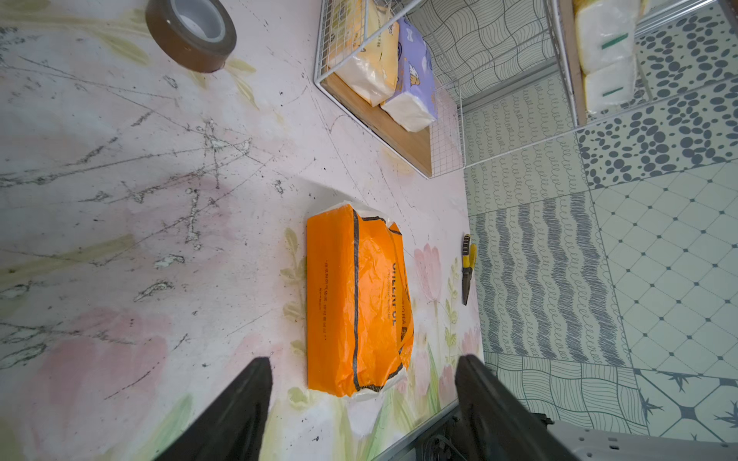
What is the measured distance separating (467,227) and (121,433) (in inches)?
26.71

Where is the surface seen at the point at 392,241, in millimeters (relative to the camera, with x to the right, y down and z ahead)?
(28, 15, 256)

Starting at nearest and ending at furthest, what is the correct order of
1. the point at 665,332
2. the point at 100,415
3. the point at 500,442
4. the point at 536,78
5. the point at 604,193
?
the point at 500,442 → the point at 100,415 → the point at 665,332 → the point at 604,193 → the point at 536,78

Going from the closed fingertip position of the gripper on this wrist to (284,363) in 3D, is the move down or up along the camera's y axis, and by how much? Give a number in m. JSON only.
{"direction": "down", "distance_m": 0.068}

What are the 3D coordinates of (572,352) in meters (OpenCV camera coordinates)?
(0.461, 0.266, 0.571)

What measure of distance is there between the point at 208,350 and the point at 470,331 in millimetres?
536

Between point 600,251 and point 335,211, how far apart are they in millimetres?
646

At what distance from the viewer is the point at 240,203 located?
22.9 cm

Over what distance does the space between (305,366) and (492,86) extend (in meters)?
0.868

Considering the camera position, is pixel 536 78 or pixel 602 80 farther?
pixel 536 78

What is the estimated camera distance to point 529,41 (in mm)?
648

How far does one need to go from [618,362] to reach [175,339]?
753 millimetres

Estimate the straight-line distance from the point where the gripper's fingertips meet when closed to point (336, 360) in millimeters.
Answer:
135

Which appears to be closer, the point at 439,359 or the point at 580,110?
the point at 580,110

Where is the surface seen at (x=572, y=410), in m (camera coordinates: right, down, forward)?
(0.447, 0.374, 0.554)

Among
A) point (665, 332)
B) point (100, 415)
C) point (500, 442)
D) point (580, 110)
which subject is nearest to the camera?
point (500, 442)

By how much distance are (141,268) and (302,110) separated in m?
0.214

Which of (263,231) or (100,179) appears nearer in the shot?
(100,179)

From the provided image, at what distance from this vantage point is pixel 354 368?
0.219 meters

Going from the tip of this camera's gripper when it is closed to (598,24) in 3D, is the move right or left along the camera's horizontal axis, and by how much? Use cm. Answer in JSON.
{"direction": "right", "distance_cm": 22.9}

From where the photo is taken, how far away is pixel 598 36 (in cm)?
26.2

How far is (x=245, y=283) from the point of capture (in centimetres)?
22.0

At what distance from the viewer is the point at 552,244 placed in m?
0.634

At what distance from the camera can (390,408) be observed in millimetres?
333

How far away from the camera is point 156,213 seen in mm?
181

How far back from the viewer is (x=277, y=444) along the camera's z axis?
0.218m

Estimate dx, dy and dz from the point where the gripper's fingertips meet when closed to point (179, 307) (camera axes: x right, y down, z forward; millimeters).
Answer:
(-130, 4, 87)
